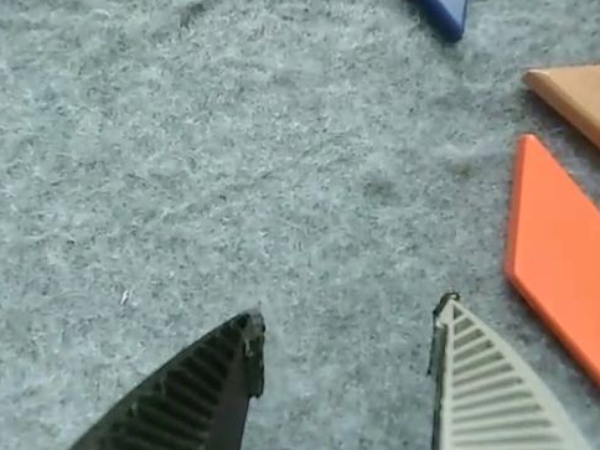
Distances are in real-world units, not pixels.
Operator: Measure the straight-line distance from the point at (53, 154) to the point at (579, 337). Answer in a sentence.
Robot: A string stretched from the point at (53, 154) to the point at (579, 337) would measure 14.4 centimetres.
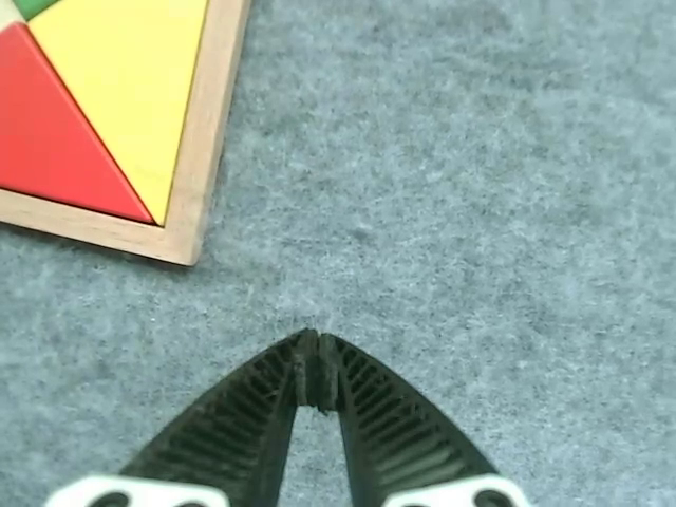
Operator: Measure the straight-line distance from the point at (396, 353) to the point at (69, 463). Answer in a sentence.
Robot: A string stretched from the point at (396, 353) to the point at (69, 463) would measure 12.2 centimetres.
